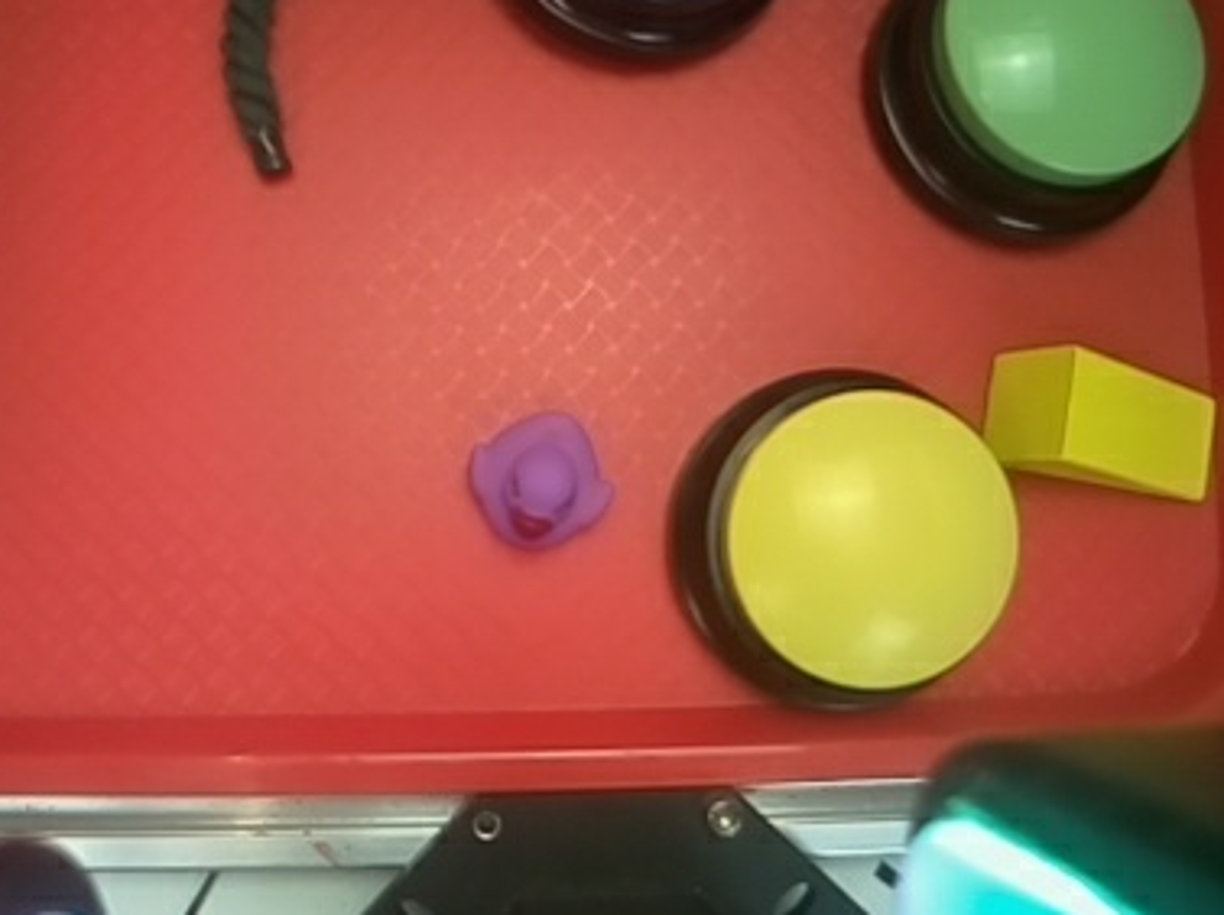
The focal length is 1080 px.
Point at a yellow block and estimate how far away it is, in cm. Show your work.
Pixel: (1105, 420)
Endpoints: (992, 399), (1212, 439)
Apparent size = √((1212 − 992)² + (439 − 399)²) = 224 px
Actual size ≈ 6.0 cm
Depth = focal length × actual size ÷ apparent size = 1080 × 6.0 ÷ 224 = 28.9 cm
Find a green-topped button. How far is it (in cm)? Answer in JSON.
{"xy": [1047, 63], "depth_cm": 25.9}
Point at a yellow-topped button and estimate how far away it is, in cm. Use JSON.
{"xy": [858, 540], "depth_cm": 24.6}
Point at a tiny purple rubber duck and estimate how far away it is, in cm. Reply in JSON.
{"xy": [540, 481], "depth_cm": 25.5}
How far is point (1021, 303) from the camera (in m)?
0.288
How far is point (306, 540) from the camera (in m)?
0.280
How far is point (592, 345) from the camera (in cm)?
28.5
